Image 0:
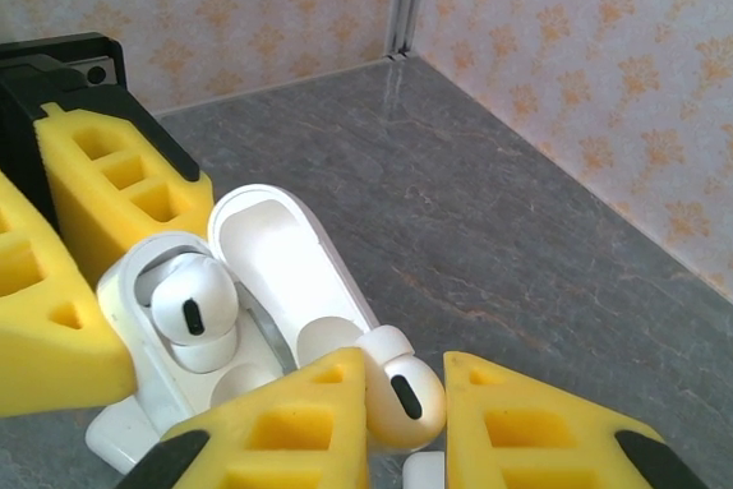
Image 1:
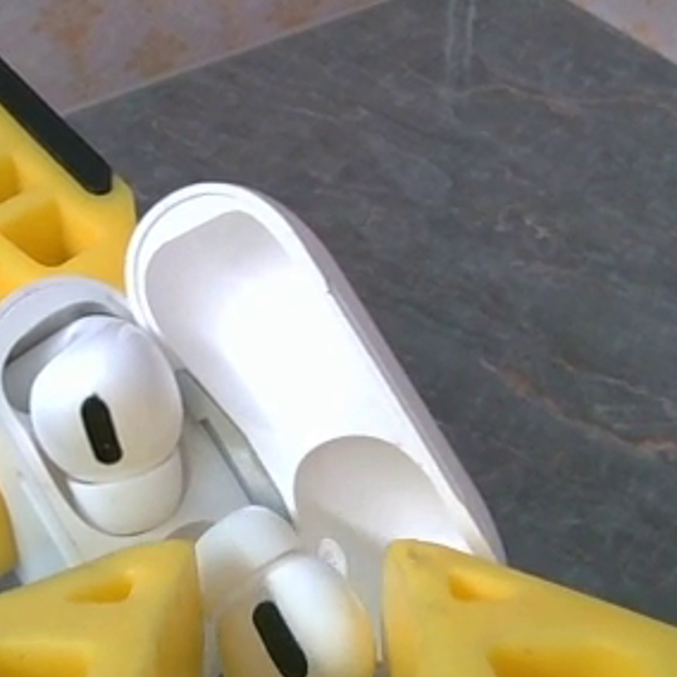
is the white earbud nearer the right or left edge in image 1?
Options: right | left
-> left
